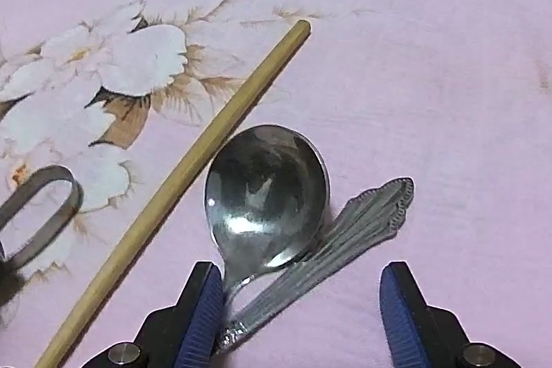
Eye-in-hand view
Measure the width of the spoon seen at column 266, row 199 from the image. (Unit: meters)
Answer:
0.040 meters
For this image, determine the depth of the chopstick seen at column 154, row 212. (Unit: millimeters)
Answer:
144 millimeters
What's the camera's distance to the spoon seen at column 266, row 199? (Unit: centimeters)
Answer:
12.8 centimeters
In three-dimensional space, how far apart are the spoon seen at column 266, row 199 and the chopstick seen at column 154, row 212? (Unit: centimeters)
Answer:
4.4 centimeters
